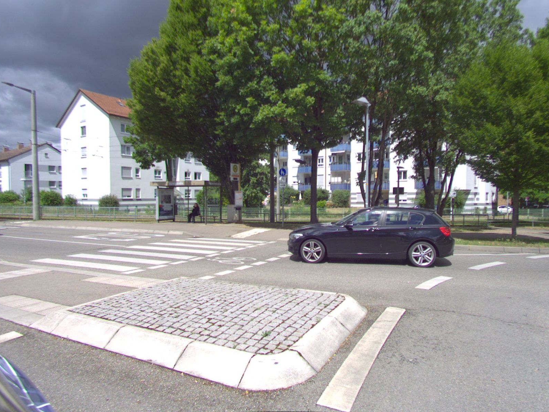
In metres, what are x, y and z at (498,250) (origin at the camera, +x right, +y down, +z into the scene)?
(6.99, 1.35, 10.42)

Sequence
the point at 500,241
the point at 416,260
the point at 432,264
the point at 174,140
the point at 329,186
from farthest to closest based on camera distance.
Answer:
1. the point at 329,186
2. the point at 174,140
3. the point at 500,241
4. the point at 416,260
5. the point at 432,264

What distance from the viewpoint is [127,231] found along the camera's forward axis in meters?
18.2

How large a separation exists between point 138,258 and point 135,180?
130ft

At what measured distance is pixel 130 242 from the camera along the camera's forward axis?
1374 centimetres

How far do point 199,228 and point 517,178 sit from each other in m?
13.8

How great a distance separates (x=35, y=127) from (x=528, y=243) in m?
30.4

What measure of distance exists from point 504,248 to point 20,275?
12820 millimetres

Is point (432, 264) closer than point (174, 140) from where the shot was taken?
Yes

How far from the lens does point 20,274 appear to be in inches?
293

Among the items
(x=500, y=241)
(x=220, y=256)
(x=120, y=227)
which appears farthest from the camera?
(x=120, y=227)

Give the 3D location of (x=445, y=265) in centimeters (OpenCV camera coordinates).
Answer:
(412, 140, 811)

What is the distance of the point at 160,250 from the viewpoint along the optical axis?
11270 mm

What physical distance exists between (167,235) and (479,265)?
13.0 m

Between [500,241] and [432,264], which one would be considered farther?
[500,241]

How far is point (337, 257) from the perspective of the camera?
859cm

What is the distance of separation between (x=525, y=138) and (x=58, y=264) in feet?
46.6

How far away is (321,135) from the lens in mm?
18500

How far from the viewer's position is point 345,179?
49708 millimetres

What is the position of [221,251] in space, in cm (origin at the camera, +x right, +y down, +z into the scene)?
(-164, 139, 1077)

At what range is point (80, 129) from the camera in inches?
1854

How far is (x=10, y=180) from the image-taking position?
59.5 m

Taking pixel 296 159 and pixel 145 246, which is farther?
pixel 296 159
